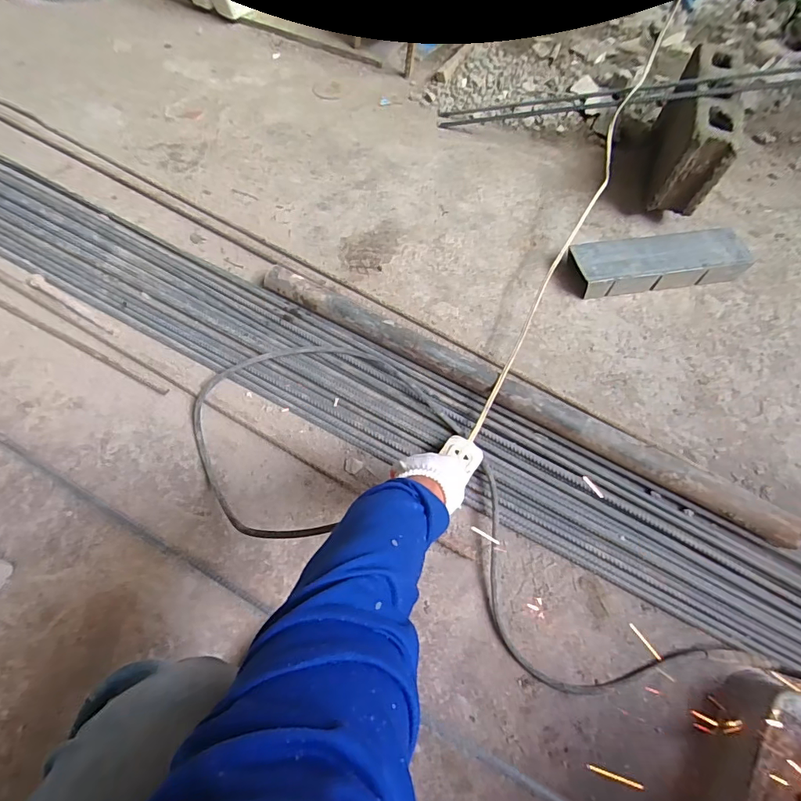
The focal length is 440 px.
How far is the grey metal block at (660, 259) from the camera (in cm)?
88.9
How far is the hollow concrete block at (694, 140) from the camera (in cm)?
95.6
